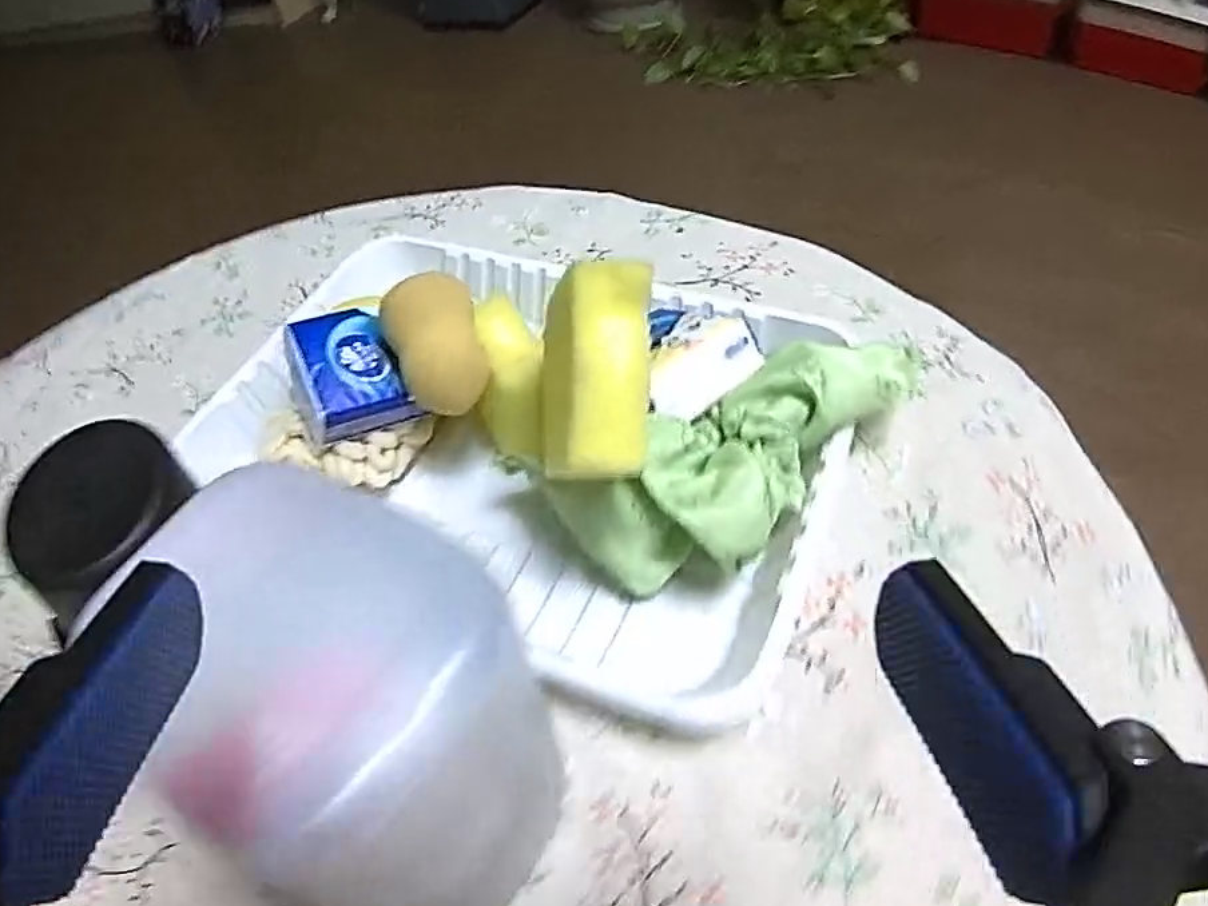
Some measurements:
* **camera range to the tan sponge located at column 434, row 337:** 31.9 cm.
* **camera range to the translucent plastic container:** 16.0 cm.
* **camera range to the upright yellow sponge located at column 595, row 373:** 24.8 cm.
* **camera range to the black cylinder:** 21.5 cm.
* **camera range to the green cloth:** 28.7 cm.
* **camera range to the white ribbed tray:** 25.9 cm.
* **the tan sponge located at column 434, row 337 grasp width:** 3.6 cm.
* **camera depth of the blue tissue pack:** 33.3 cm.
